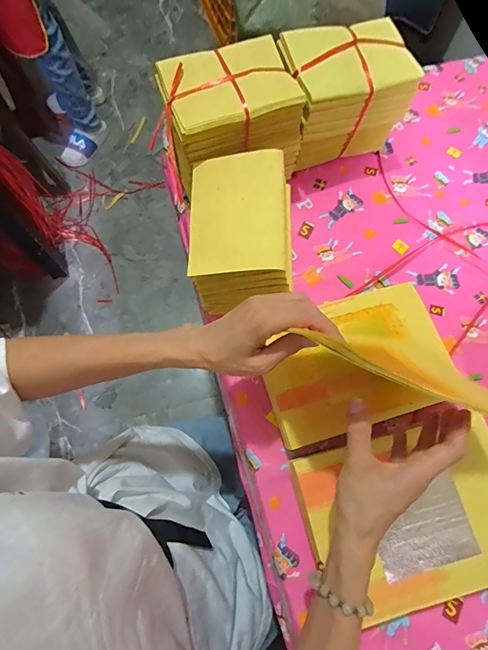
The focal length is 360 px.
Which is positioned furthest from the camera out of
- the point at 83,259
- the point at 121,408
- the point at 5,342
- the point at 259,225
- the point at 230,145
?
the point at 83,259

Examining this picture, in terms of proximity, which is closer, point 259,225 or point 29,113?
point 259,225

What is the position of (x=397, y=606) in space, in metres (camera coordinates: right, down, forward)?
(0.152, 0.280, 0.351)

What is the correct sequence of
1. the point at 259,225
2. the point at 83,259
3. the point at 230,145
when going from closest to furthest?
1. the point at 259,225
2. the point at 230,145
3. the point at 83,259

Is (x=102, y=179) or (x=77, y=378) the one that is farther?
(x=102, y=179)

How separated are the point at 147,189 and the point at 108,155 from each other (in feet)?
0.82

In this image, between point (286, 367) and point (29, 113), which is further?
point (29, 113)

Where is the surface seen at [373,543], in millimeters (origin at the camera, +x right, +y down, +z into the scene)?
(107, 181, 294)

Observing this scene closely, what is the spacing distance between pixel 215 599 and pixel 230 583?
4.3 centimetres

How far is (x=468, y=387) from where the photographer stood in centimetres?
44.2

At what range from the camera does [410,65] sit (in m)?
0.50

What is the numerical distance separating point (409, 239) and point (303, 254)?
162 mm

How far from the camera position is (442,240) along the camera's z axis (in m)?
0.55

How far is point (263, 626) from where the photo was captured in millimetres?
508

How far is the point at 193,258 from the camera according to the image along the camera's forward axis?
1.392ft

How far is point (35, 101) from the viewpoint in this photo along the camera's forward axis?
1440 millimetres

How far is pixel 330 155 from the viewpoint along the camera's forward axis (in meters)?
0.56

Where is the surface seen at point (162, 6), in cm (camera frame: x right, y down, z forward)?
(-37.4, -146.1, 168.5)

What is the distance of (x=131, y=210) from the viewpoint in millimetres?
1381

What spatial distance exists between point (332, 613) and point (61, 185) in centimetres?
158.0

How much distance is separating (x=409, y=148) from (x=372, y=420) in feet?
1.50

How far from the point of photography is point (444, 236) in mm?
551

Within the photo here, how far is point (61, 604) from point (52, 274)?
123.8 cm
